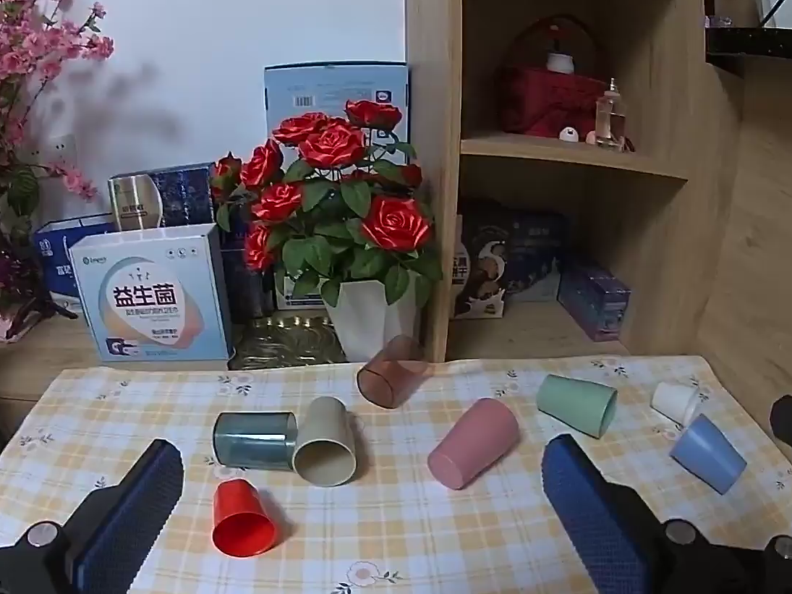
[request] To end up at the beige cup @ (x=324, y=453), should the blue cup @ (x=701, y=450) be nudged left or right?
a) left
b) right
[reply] a)
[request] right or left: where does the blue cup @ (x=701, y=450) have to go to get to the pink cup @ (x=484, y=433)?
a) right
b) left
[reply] b)
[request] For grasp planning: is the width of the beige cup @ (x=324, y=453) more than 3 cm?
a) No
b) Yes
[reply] b)
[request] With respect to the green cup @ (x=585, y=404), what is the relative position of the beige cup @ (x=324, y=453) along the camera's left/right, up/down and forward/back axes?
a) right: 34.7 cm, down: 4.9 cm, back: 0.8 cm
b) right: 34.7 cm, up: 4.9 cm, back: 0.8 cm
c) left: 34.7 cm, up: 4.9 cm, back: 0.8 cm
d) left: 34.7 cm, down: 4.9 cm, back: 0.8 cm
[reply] d)
